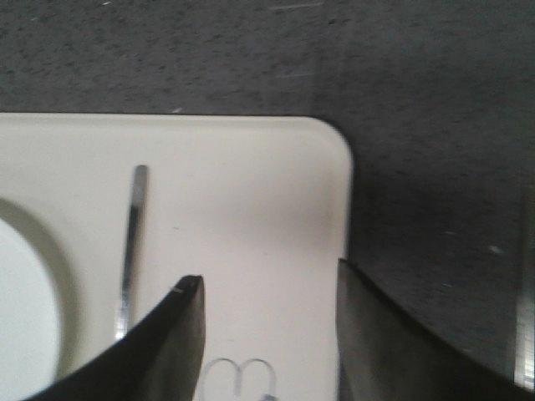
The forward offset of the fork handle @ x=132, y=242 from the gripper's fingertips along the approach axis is 5.7 inches.
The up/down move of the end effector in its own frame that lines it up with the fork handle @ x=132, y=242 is 2.2 inches down.
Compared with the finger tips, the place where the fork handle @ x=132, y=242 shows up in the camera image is higher.
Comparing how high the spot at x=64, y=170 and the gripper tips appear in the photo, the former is higher.
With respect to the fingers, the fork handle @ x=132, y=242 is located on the left.
